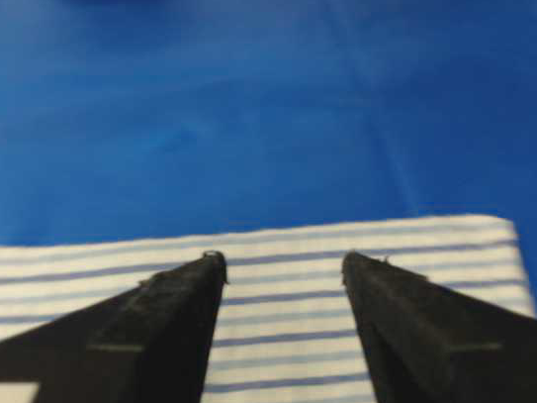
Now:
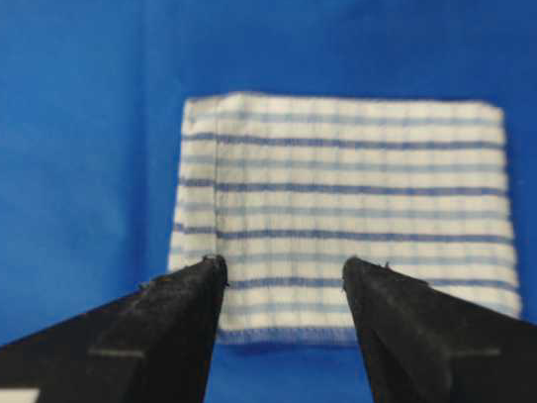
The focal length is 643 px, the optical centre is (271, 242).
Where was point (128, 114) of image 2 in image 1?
out of view
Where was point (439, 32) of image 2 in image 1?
[238, 149]
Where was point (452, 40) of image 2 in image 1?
[249, 153]
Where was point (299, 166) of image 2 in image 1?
[116, 276]
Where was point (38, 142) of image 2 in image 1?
out of view
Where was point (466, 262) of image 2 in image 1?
[276, 335]
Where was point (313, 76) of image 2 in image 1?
[128, 200]
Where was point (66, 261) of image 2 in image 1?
out of view
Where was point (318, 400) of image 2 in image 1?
out of view
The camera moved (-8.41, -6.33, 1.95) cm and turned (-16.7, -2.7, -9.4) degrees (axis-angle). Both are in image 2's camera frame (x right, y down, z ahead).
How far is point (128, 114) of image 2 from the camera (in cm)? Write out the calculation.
Same point in image 1: out of view, so can't triangulate
Depth ≈ 37.0 cm
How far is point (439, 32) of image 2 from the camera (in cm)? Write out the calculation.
Same point in image 1: (238, 149)
Lens distortion: small
With the camera's turn undone = (238, 149) rotated by (16.7, 2.7, 9.4) degrees = (300, -58)
Shift in x = 300 - 439 = -139 px
Pixels from centre = 300 - 271 = 29 px
Depth = (focal length × move right - pixels from centre × move ahead) / shift = (643 × (-8.41) - 29 × 1.95) / (-139) = (-5407.63 - 56.55) / (-139) = -5464.18 / (-139) = 39.3 cm
